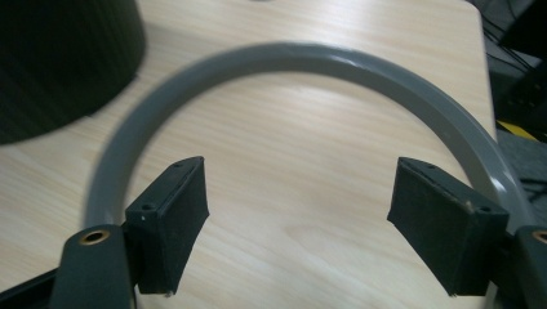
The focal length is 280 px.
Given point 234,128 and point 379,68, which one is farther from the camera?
point 379,68

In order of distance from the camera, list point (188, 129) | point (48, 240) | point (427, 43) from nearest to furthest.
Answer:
point (48, 240), point (188, 129), point (427, 43)

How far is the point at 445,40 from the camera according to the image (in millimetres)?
288

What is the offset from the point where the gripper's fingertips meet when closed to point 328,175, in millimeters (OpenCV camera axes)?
(29, 8, 78)

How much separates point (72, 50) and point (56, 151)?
0.069 m

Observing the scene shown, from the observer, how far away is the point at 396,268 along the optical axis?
0.525ft

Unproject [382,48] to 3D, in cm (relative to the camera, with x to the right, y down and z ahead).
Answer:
(10.8, -10.5, 27.5)

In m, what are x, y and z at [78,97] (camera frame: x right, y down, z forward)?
(-0.135, -0.040, 0.193)

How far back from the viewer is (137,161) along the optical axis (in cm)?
18.8

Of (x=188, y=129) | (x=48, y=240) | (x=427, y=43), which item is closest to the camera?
(x=48, y=240)

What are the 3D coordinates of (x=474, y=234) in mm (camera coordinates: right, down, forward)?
(47, 19, 65)

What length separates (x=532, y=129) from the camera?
1.087 metres

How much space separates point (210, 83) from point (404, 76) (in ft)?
0.511

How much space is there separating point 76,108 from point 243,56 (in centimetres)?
12.9

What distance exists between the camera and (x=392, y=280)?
0.513 ft

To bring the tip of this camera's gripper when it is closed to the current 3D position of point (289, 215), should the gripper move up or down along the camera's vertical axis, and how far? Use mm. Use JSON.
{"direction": "down", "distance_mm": 31}

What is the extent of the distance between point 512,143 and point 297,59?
1.209 meters

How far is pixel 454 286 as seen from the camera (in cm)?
7.0

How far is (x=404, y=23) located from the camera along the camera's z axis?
0.302 metres

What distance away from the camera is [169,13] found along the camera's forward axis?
291mm

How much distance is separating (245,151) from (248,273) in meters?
0.081

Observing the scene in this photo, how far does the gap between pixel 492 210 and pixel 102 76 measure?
23.2cm

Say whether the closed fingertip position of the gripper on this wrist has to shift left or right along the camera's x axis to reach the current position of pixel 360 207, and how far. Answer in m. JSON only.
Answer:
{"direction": "right", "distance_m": 0.047}

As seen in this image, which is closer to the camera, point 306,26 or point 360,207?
point 360,207

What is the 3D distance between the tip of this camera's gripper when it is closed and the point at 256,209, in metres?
0.071

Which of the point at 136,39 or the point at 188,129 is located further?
the point at 136,39

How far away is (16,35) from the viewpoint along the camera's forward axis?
0.486ft
